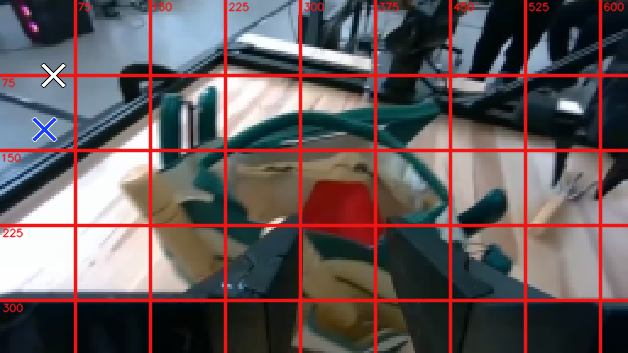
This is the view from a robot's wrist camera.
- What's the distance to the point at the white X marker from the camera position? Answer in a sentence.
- The point at the white X marker sits about 233.8 cm away.
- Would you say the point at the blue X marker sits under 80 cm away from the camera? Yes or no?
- No.
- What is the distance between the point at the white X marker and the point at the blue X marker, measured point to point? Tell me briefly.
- Close to 80.3 cm.
